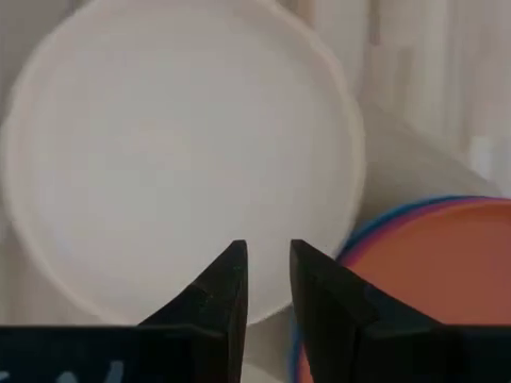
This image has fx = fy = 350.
Operator: For the hand to aim right at the orange plate at (455, 278), up or down according to its camera?
a) down
b) up
Robot: a)
Operator: TCP to the cream plate at (179, 150), side/vertical/depth components?
a) 0.049 meters right; 0.003 meters up; 0.122 meters forward
b) 0.049 meters left; 0.003 meters up; 0.122 meters forward
Robot: b)
Operator: Tell me the distance from the viewpoint to the orange plate at (455, 278).
a) 0.213 meters
b) 0.101 meters
Robot: a)
